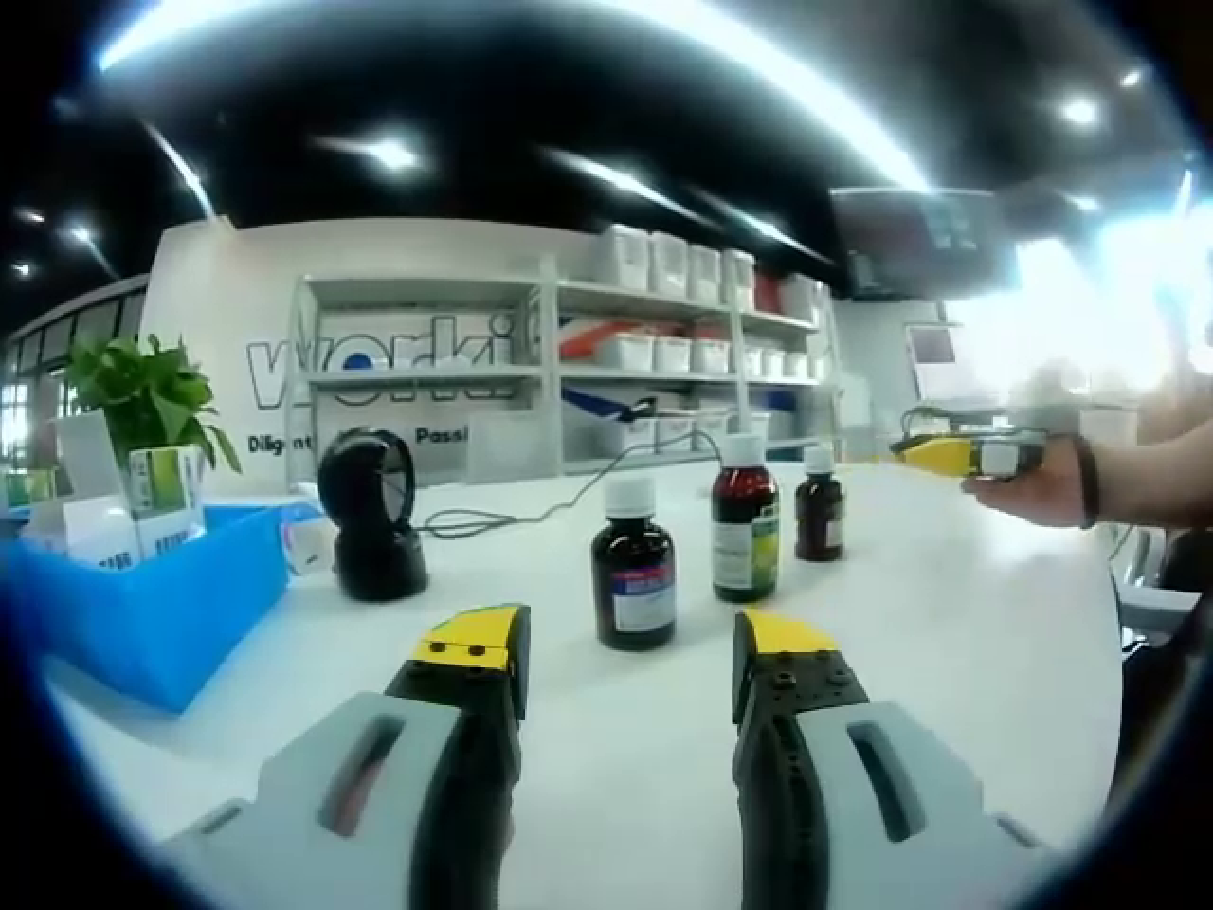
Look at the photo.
[request] In an unmirrored copy of the camera image, which side of the small dark bottle at (633, 550) would the smaller bottle at (819, 497) appear on: right or left?
A: right
B: left
[reply] A
[request] From the camera's view, can you rule out the smaller bottle at (819, 497) being to the right of the small dark bottle at (633, 550)?
A: yes
B: no
[reply] B
